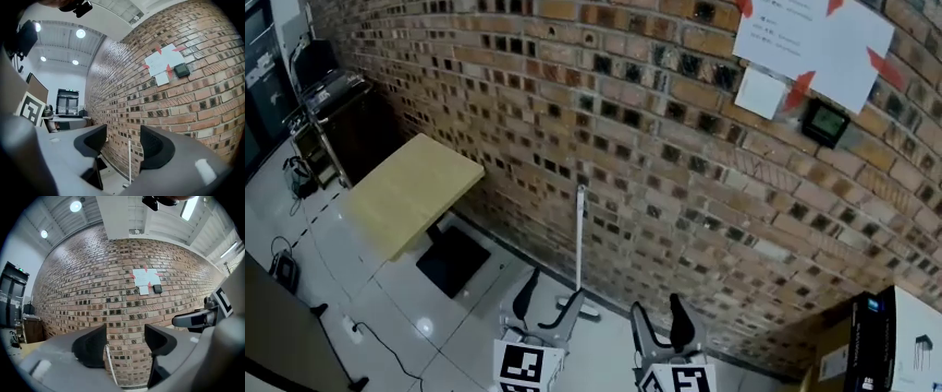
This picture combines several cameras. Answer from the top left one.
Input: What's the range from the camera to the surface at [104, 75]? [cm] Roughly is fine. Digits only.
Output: 120
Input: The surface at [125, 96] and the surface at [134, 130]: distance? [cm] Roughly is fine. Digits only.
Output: 37
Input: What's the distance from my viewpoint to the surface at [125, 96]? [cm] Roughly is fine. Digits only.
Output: 65
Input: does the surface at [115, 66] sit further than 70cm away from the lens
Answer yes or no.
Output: Yes
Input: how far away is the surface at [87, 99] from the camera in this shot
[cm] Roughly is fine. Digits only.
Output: 279
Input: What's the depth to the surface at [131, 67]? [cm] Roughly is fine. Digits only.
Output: 61
